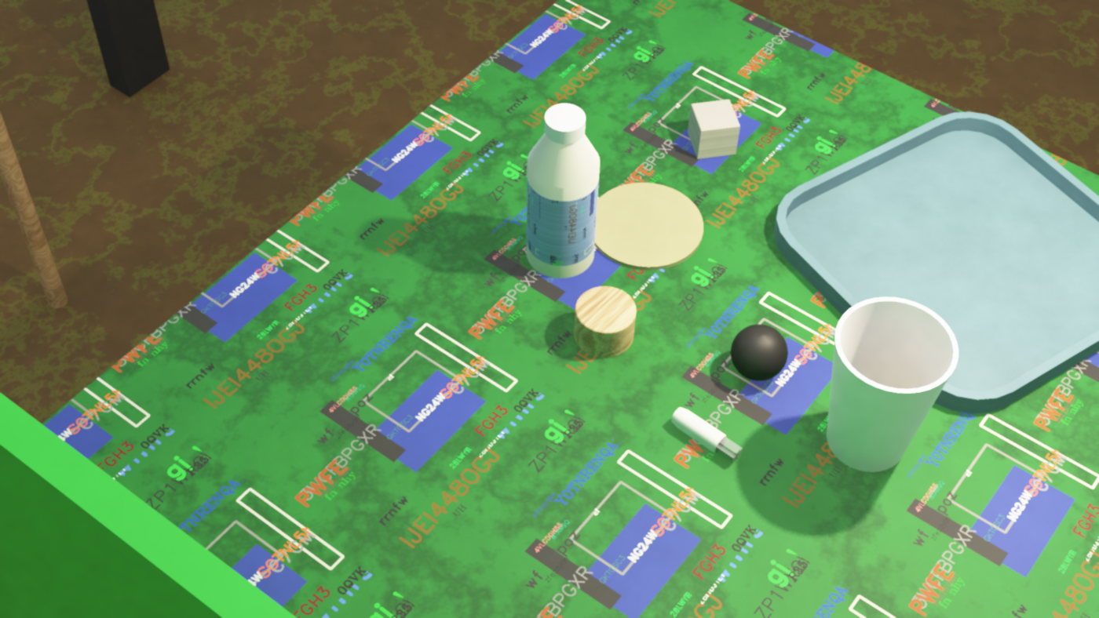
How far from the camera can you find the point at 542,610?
0.998m

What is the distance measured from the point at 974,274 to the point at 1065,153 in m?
1.440

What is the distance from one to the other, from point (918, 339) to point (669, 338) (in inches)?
7.77

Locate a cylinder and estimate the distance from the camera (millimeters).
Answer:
[604,321], 1119 millimeters

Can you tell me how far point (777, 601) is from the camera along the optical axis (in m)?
1.005

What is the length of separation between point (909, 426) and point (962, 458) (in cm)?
8.6

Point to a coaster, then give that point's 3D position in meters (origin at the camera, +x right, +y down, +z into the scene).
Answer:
[647, 226], at (0.081, -0.068, 1.220)

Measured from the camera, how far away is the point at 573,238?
3.783 feet

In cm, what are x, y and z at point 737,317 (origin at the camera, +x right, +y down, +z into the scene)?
(14.8, 0.6, 116.5)

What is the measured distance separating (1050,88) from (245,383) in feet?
6.307

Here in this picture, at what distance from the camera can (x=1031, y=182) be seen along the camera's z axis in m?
1.263

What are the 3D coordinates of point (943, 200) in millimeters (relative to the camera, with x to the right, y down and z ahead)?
(331, -92, 1247)

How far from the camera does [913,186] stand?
1.257 meters

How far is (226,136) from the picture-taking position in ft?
8.198

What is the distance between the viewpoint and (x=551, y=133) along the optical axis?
1.088m

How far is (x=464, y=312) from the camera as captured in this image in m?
1.163

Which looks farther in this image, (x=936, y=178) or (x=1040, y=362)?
(x=936, y=178)

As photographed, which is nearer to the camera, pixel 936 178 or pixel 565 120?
pixel 565 120

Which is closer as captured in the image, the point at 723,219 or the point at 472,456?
the point at 472,456
